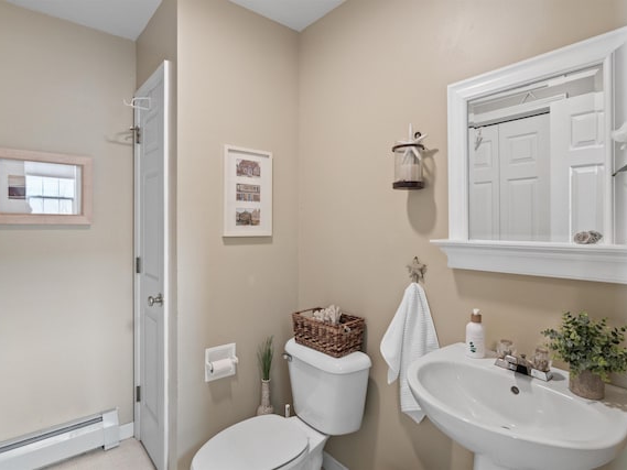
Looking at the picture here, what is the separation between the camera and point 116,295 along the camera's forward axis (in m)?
2.28

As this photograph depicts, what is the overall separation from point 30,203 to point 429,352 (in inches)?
87.8

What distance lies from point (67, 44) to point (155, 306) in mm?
1632

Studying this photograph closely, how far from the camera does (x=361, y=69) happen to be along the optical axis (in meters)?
1.76

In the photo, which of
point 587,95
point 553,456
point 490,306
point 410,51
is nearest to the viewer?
point 553,456

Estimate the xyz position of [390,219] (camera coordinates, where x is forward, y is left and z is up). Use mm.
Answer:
(1633, -366, 73)

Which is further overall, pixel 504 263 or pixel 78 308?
pixel 78 308

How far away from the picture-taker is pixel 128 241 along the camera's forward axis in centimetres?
231

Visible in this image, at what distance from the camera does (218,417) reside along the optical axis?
1.83 m

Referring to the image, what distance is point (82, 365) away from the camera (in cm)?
217

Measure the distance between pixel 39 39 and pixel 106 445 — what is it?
2.41m

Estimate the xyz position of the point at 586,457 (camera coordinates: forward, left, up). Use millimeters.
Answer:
(766, -617, -502)

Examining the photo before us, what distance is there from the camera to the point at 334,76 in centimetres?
192

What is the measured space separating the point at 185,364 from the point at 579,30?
80.8 inches

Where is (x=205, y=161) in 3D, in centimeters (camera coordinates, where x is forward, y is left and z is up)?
(178, 54, 37)

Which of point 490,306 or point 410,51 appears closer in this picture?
point 490,306

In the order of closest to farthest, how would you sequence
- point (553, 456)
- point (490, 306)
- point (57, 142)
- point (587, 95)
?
point (553, 456), point (587, 95), point (490, 306), point (57, 142)

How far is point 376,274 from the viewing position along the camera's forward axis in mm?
1709

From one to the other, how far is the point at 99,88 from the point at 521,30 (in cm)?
229

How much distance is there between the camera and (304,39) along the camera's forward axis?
83.9 inches

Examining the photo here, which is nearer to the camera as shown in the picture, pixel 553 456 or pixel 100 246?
pixel 553 456

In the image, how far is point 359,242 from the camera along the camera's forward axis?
5.87 ft

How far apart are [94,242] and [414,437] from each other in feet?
6.89
